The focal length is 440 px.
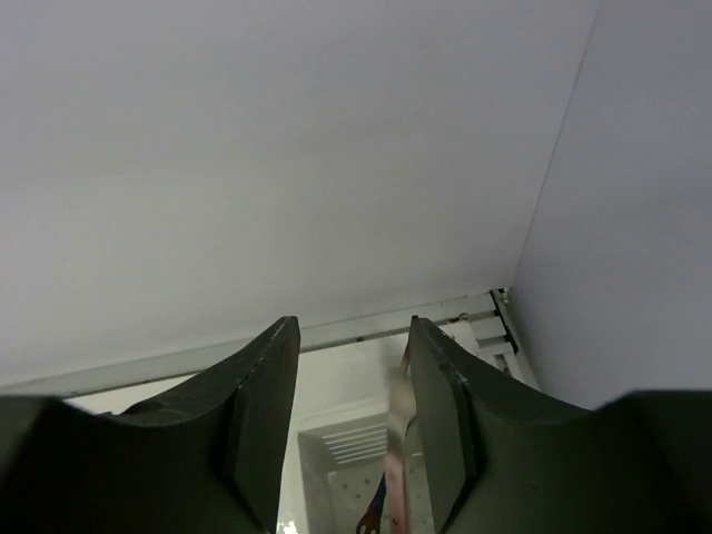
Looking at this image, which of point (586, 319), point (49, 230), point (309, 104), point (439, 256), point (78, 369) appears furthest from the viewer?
point (78, 369)

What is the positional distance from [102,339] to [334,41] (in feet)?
1.15

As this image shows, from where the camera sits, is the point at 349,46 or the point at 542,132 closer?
the point at 349,46

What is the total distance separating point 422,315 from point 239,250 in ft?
0.67

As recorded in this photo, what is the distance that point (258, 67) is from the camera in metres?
0.24

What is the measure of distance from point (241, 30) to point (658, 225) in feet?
0.80

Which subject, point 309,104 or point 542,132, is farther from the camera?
point 542,132

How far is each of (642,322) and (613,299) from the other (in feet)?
0.09

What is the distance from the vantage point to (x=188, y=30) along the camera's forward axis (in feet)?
0.71

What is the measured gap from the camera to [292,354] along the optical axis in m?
0.14

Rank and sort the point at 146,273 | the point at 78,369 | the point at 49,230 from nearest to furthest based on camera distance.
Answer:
1. the point at 49,230
2. the point at 146,273
3. the point at 78,369

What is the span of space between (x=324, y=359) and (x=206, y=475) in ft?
1.20

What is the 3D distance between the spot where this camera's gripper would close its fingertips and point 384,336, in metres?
0.30

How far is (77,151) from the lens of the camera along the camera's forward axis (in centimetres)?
26.0

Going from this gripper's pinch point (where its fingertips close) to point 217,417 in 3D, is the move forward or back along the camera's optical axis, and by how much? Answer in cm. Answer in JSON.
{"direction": "back", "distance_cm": 8.1}

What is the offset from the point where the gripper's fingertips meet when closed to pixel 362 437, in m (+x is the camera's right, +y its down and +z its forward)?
(0.006, 0.087, 0.123)

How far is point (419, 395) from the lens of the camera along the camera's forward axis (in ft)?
0.41

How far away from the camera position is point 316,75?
0.813ft

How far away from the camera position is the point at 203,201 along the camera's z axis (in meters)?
0.31

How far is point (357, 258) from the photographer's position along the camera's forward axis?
38.7cm

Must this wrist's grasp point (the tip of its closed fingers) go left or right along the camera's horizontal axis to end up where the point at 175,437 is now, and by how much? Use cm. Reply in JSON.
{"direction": "left", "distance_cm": 2.2}

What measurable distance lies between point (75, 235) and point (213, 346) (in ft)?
0.61

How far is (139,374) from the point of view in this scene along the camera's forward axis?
0.44 m

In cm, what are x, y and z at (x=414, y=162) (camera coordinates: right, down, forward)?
(4.4, -7.2, 31.1)

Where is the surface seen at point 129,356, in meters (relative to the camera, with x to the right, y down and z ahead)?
(-0.229, 0.094, 0.449)

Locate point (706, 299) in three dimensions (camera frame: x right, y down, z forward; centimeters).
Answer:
(17.6, 1.7, 21.5)
